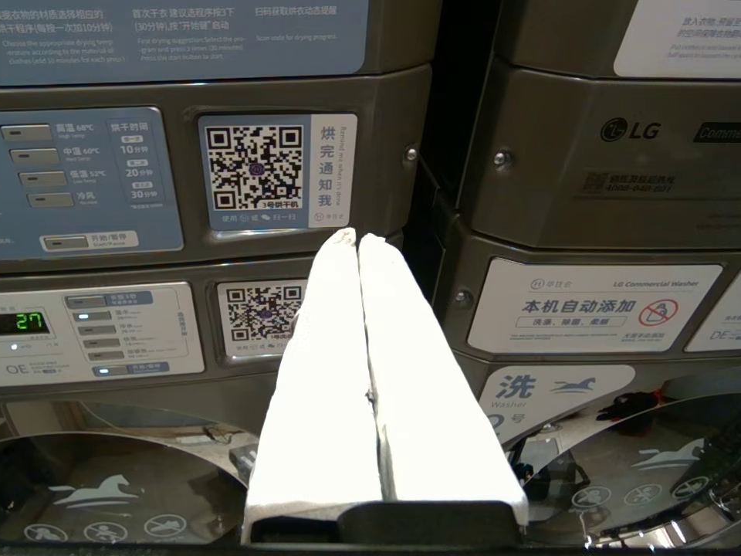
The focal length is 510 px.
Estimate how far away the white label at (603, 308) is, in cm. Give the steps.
Physical size: about 19.3 cm
Edges: (479, 305), (693, 311)
Size in the image = sqrt((693 - 479)^2 + (311 - 305)^2) = 214 px
Depth = focal length * physical size / size in the image = 510 * 19.3 / 214 = 46.0 cm
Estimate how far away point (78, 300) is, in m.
0.38
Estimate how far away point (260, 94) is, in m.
0.30
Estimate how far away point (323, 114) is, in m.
0.32
